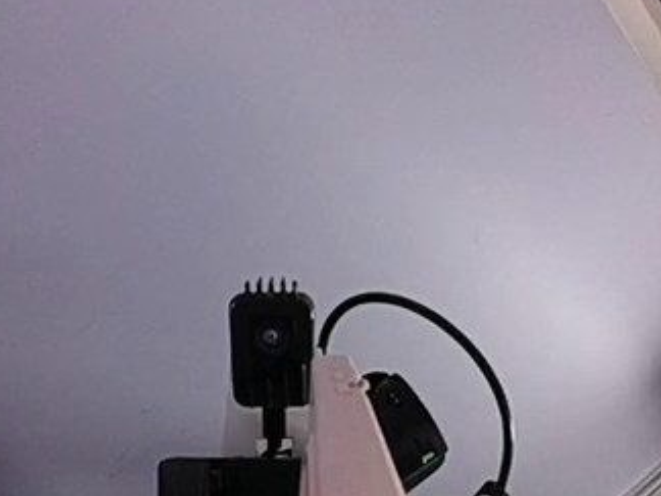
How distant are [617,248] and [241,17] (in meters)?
0.525

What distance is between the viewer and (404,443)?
0.366 meters

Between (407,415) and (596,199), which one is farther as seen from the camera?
(596,199)

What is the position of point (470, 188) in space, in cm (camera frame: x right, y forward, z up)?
(15.9, 77.9, 6.8)

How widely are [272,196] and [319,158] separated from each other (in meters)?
0.066

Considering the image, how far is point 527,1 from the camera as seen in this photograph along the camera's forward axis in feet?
2.549

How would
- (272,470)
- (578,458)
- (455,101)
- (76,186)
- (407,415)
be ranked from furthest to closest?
(578,458) > (455,101) > (76,186) > (407,415) > (272,470)

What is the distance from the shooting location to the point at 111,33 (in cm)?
70.0

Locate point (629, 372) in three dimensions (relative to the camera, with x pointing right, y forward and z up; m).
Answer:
(0.384, 0.831, -0.160)

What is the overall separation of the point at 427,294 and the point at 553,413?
229 millimetres

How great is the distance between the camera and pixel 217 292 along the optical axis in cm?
73.7

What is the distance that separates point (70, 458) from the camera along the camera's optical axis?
71.7 centimetres

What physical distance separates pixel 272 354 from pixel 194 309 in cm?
46.1

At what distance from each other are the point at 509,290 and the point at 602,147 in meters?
0.215

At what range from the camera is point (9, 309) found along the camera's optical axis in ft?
2.288

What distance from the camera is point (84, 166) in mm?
704

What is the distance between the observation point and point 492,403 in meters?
0.796

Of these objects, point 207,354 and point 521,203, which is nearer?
point 207,354

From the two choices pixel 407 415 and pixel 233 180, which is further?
pixel 233 180

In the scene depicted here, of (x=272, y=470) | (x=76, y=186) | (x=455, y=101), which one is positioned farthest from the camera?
(x=455, y=101)

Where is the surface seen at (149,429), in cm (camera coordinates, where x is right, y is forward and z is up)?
(-20.0, 73.2, -19.9)

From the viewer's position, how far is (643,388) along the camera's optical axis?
0.836m

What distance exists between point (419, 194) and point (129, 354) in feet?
1.189
